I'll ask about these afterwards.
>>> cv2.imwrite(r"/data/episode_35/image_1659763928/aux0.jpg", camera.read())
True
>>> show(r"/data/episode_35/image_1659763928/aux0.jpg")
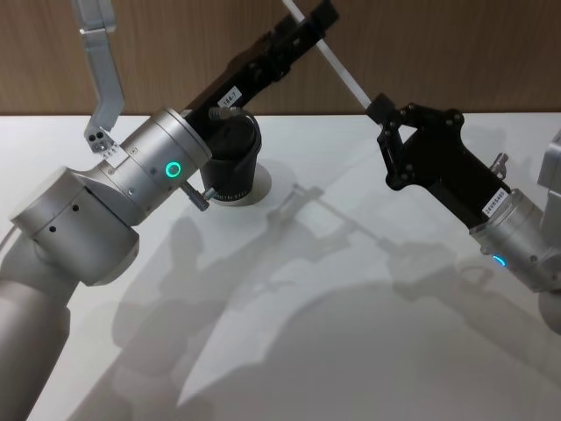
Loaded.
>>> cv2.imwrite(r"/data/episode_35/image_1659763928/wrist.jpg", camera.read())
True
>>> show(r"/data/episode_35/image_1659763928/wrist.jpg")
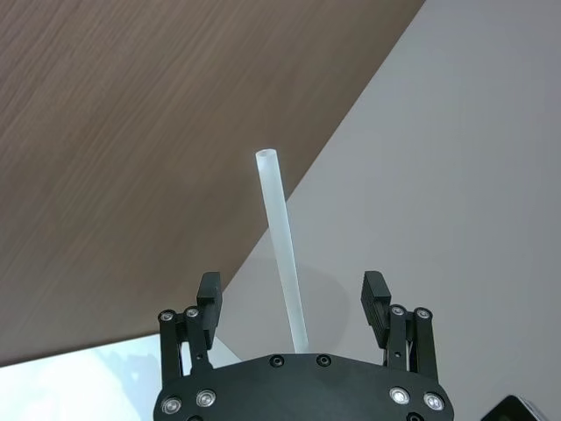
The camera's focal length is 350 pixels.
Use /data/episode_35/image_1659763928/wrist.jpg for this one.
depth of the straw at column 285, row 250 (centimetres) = 16.2
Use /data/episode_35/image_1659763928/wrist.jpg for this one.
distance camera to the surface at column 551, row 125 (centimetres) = 58.9
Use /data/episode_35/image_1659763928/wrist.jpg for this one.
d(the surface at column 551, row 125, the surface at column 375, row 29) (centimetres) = 35.2
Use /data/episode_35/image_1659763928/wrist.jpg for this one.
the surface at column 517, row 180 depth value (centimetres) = 59.5
